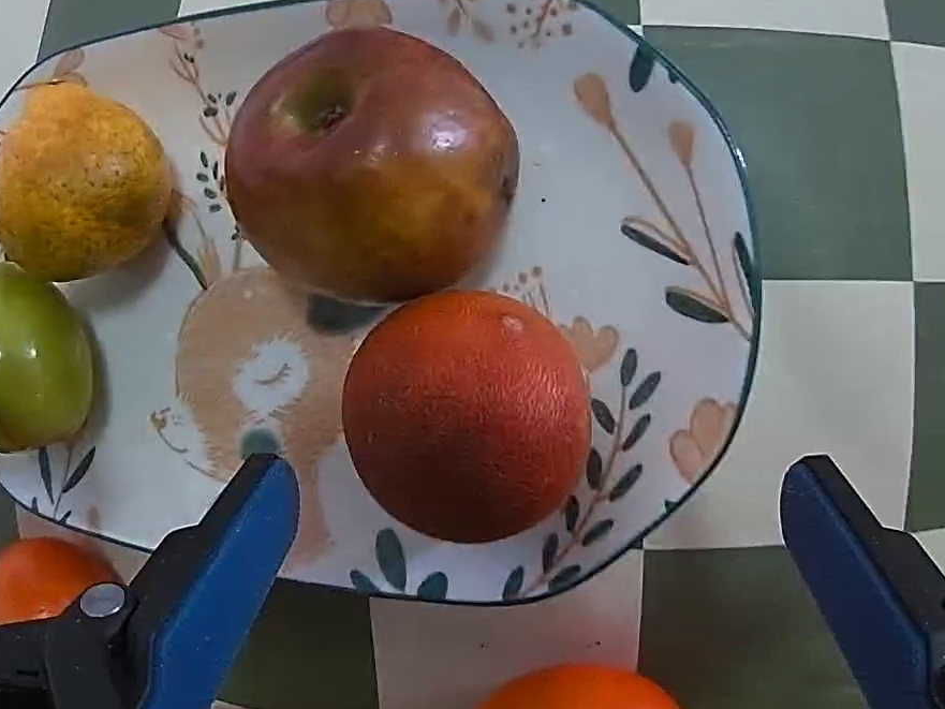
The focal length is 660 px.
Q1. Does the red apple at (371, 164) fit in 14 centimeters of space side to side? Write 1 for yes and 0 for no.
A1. 1

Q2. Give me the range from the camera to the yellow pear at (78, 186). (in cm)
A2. 14.0 centimeters

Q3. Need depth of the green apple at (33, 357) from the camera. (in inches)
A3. 5.8 inches

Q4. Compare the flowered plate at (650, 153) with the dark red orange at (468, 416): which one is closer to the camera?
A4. the dark red orange

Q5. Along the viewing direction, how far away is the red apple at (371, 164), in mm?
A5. 121 millimeters

